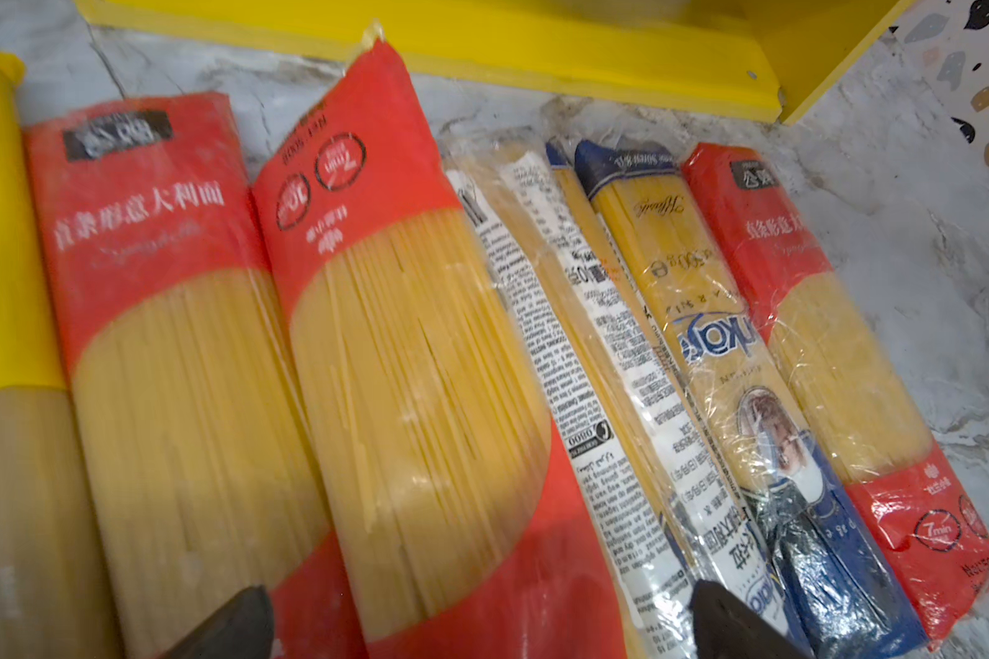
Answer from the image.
Q1. fingertips to the red spaghetti pack at <912, 501>, forward component along the tool axis only in m? Answer in a sentence.
A1. Along where the gripper points, the separation between its tips and the red spaghetti pack at <912, 501> is 0.103m.

Q2. Relative to my fingertips, how far to the side is the red spaghetti pack at <912, 501> in m? Answer in a sentence.
A2. Relative to the jaws, the side-to-side position of the red spaghetti pack at <912, 501> is 0.225m to the right.

